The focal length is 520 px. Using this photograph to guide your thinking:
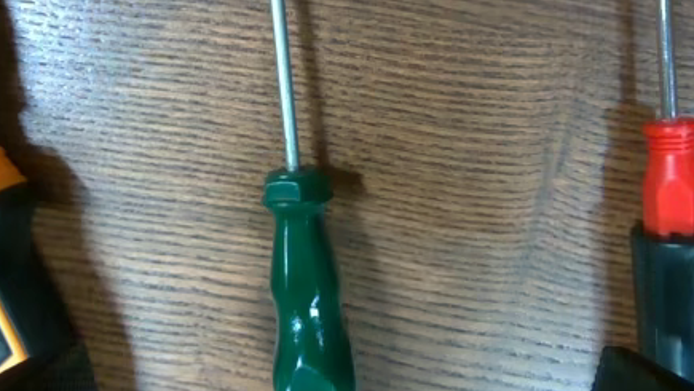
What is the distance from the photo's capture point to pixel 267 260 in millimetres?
128

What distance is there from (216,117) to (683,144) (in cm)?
10.0

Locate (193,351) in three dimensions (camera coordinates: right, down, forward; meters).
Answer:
(-0.040, 0.041, 0.135)

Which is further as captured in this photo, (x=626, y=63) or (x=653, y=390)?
(x=626, y=63)

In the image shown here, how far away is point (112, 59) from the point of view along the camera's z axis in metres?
0.118

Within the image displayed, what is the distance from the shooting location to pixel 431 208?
0.122 meters

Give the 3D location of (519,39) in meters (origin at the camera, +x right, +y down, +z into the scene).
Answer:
(0.038, -0.034, 0.112)

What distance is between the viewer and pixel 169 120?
0.121 m

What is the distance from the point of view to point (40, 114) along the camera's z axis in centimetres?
12.2

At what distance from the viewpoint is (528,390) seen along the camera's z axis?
133 millimetres

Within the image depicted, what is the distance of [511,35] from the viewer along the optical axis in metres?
0.112

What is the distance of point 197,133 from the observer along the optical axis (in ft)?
0.397

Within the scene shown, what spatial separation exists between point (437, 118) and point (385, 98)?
1.3 cm

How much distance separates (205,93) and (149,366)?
0.241ft

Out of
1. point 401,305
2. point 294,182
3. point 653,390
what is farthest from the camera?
point 401,305

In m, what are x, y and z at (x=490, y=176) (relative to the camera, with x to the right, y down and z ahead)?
(0.033, -0.004, 0.120)

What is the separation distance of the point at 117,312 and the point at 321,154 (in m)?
0.068

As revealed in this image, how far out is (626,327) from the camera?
0.127 metres

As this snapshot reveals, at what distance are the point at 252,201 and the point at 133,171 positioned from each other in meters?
0.030

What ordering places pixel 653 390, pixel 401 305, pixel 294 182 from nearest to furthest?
pixel 653 390, pixel 294 182, pixel 401 305

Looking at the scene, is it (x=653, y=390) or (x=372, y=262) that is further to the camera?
(x=372, y=262)

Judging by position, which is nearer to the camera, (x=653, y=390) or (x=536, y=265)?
(x=653, y=390)
